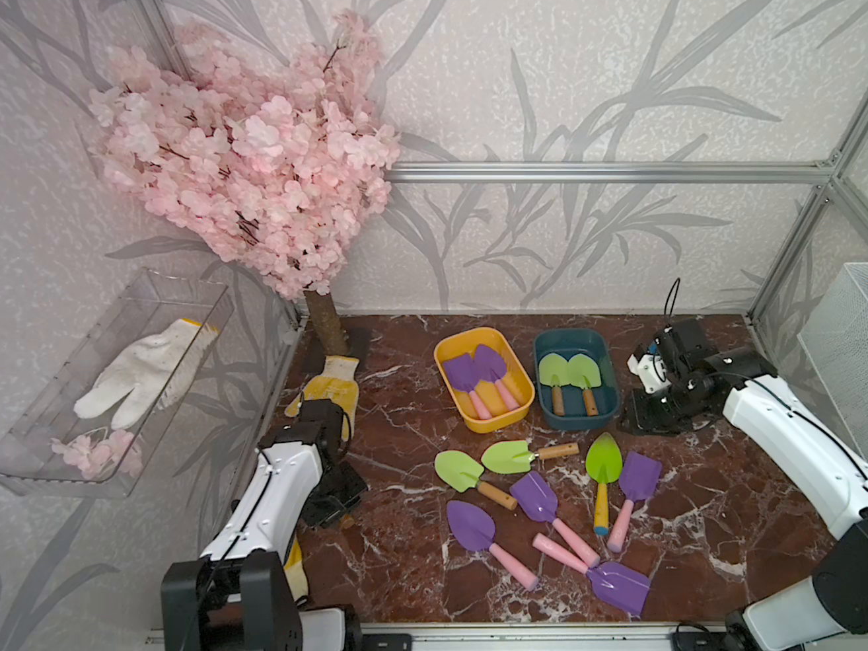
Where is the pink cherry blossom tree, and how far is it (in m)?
(283, 160), 0.686 m
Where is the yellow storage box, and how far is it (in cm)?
(482, 380), 109.1 cm
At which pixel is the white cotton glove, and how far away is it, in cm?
(159, 369), 70.8 cm
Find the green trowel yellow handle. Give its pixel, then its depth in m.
(603, 460), 0.971 m
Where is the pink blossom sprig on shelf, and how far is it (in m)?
(95, 454), 0.603 m
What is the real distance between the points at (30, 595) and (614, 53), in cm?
112.9
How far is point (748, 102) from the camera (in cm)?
88.3
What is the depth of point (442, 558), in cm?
85.1
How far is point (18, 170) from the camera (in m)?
0.574
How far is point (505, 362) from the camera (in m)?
1.114
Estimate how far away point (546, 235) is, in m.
1.111
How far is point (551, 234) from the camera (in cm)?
110.8
